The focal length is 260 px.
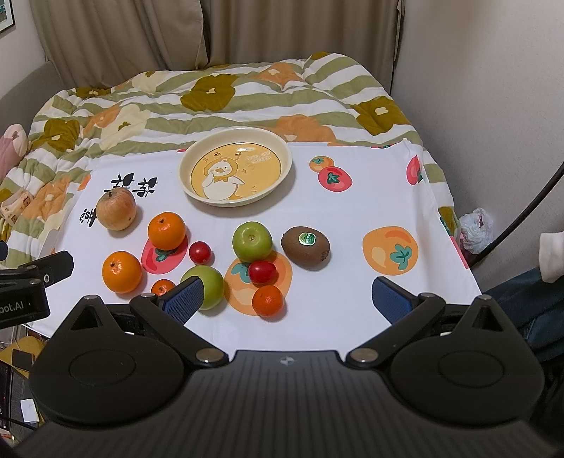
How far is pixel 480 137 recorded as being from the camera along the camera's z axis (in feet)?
2.29

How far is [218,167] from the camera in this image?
18.28 inches

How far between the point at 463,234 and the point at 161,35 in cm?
162.3

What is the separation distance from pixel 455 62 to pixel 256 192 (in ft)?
3.12

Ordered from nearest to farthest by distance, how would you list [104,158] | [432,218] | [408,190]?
[432,218] < [408,190] < [104,158]

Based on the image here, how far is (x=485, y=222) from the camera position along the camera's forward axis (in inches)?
26.79

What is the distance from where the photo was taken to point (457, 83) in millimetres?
755

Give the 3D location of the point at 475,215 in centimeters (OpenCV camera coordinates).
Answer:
(63.7, -0.3, 71.1)

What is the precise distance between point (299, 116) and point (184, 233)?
2.162ft

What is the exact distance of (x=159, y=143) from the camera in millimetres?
844

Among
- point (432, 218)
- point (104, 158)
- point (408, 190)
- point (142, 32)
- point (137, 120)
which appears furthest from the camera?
point (142, 32)

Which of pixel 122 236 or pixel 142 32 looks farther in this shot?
pixel 142 32

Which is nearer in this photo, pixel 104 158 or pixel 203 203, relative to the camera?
pixel 203 203

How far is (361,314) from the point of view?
0.30m

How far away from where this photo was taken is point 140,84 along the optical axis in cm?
114.7

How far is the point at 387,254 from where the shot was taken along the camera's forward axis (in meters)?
0.36

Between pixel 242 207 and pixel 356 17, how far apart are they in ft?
4.32

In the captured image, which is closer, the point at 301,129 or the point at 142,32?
the point at 301,129

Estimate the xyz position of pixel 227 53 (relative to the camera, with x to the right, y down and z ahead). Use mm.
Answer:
(-315, -893, 1213)

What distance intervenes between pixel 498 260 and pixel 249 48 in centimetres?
150.0

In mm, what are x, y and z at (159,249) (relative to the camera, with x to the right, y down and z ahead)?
(-191, 50, 366)

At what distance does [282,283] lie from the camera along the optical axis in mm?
335

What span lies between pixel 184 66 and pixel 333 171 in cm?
119.0
